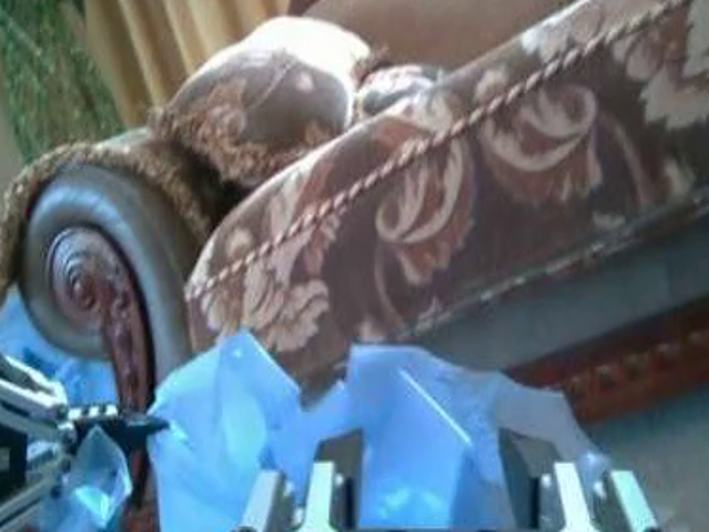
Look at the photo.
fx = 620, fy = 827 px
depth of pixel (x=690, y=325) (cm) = 76.0
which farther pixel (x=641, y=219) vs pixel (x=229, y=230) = pixel (x=229, y=230)
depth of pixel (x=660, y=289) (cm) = 77.0
